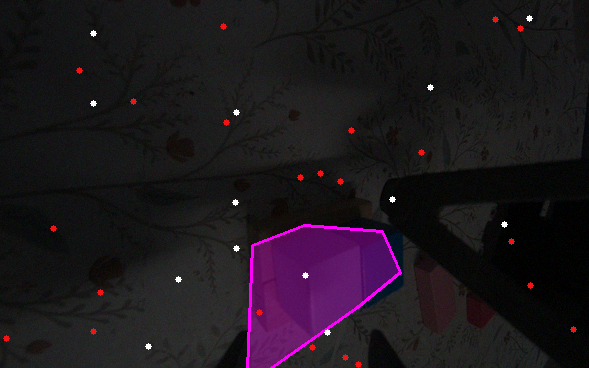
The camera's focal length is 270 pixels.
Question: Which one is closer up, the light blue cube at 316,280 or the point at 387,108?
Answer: the light blue cube at 316,280

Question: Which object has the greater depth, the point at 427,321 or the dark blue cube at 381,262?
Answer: the point at 427,321

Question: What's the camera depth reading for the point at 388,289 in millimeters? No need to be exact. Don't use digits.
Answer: one hundred thirty-four millimetres

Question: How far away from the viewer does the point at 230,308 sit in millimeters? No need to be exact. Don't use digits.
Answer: one hundred thirty-nine millimetres

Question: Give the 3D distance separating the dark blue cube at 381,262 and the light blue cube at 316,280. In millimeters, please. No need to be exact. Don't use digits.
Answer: thirty-eight millimetres

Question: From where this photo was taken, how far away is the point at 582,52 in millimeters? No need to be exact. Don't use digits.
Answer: one hundred nine millimetres

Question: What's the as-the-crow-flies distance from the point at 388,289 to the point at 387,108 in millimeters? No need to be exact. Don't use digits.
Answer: one hundred ten millimetres

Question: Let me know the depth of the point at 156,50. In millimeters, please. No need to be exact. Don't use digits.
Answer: one hundred twelve millimetres

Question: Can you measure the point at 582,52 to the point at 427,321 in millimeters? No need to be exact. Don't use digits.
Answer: two hundred two millimetres

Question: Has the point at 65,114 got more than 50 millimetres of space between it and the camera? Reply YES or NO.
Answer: YES

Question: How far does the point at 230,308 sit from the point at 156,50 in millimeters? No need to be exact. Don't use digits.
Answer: one hundred thirteen millimetres

